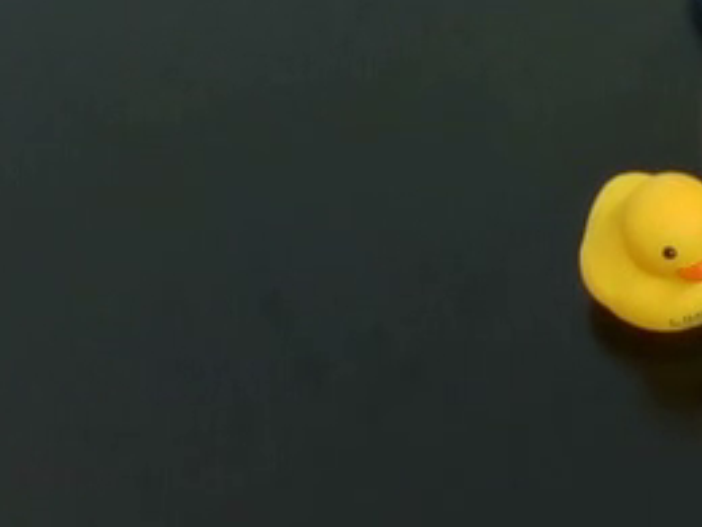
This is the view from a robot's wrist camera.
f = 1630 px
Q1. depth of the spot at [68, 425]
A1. 475 mm

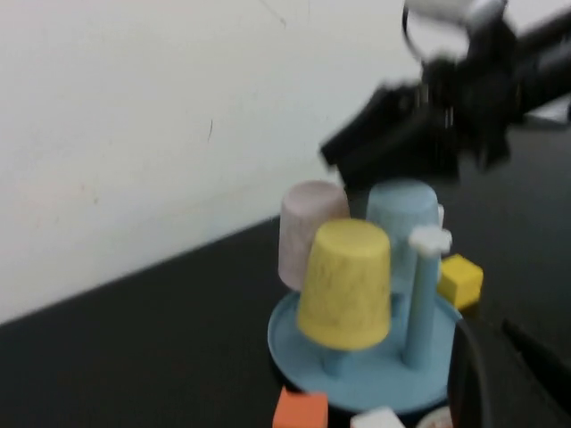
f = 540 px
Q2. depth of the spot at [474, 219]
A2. 711 mm

